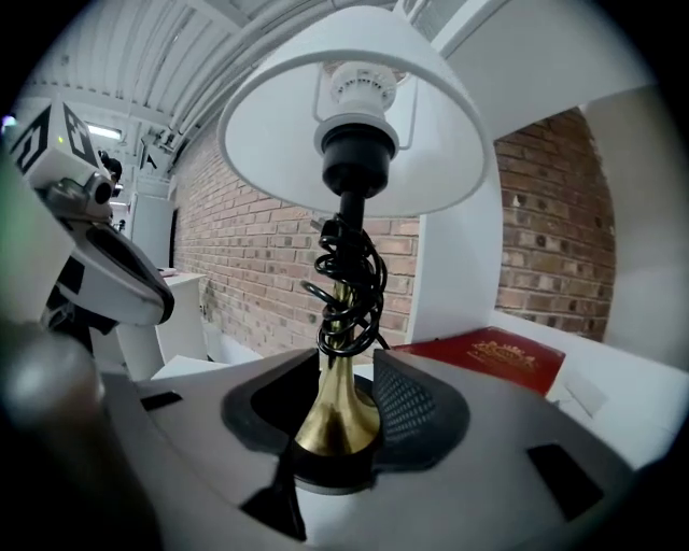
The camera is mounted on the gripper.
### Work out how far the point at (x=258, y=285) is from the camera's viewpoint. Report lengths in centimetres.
Close to 73.2cm.

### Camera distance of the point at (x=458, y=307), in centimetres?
It's about 24.8cm away.

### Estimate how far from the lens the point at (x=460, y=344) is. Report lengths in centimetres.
21.4cm.

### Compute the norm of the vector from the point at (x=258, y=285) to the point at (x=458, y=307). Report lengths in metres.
Close to 0.781m.

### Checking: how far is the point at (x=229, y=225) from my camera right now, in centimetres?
It's roughly 83.4cm from the lens.

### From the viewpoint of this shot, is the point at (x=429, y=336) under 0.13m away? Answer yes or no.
no

